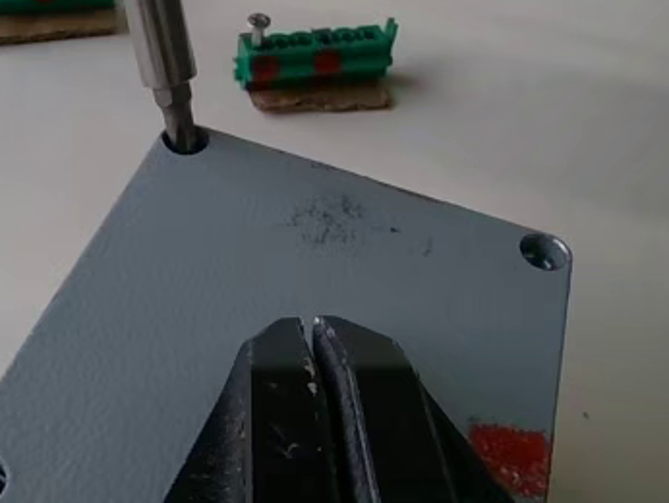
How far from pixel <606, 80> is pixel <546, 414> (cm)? 18.1 centimeters
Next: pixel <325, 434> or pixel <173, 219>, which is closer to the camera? pixel <325, 434>
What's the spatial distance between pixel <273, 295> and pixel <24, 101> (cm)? 13.5 centimeters
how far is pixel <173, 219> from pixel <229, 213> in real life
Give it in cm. 0.9 centimeters
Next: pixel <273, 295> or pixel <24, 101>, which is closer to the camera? pixel <273, 295>
